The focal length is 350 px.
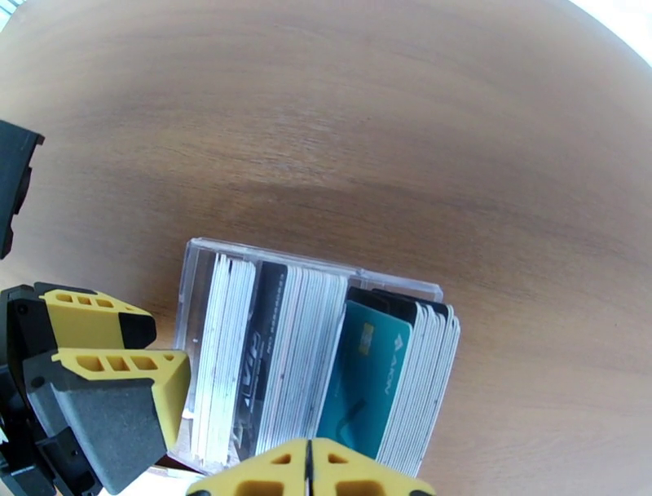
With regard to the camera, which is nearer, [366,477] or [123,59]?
[366,477]

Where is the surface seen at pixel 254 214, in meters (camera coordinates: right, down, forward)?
(-0.036, -0.030, 0.181)

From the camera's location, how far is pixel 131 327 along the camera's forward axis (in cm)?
15.6

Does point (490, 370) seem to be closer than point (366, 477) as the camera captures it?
No

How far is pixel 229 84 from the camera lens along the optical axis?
0.595ft

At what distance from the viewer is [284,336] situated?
0.367 ft

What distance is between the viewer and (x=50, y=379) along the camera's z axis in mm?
78

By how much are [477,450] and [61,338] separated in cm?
24.3

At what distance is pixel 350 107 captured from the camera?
17.8 centimetres

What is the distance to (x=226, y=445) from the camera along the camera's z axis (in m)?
0.124

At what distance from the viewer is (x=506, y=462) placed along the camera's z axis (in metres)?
0.174

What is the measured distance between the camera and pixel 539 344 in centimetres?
17.4

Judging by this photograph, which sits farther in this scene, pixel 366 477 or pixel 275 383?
pixel 275 383

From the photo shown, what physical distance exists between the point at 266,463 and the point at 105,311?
12.1 centimetres

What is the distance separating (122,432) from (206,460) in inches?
1.65

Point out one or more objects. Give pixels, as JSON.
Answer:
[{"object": "clear plastic slotted rack", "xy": [189, 277]}]

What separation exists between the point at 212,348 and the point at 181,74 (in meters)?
0.176

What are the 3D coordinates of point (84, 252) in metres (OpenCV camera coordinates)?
(-0.157, -0.011, 0.185)
